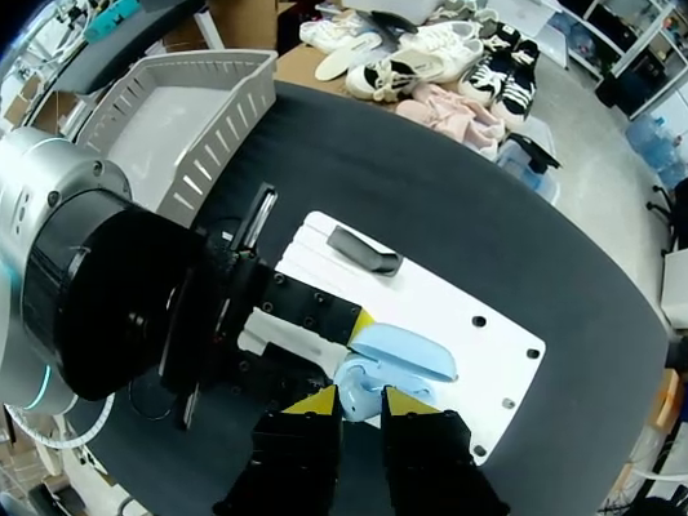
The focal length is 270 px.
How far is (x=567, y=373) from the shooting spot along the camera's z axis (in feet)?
0.747

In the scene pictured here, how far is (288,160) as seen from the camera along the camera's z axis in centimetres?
30.2

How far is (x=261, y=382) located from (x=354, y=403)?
0.045m

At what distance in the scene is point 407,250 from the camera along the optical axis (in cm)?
27.0

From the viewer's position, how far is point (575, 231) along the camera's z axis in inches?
10.56

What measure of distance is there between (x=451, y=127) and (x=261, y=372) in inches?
22.10

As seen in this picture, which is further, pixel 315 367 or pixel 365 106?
pixel 365 106

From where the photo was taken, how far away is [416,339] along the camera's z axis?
0.104 m

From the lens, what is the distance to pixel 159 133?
33.5cm

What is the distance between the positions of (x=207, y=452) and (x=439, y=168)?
433mm

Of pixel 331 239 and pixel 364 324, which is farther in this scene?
pixel 331 239

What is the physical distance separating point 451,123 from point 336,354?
507 mm

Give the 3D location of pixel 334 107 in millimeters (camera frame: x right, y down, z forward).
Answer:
(-14, -198, 319)

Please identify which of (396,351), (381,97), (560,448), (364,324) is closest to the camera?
(396,351)

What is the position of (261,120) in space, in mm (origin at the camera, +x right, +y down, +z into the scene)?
(-111, -185, 320)

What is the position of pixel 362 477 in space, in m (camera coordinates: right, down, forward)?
(0.015, 0.232, 0.219)

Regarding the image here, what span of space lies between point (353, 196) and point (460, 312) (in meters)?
0.163

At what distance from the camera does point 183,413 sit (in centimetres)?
11.1

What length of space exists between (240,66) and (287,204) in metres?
0.221

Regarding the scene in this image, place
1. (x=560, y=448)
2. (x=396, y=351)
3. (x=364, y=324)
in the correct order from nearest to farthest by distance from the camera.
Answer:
(x=396, y=351) < (x=364, y=324) < (x=560, y=448)

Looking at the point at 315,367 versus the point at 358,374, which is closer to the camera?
the point at 358,374

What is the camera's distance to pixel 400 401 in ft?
0.288

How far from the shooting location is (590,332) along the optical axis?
23.6 centimetres
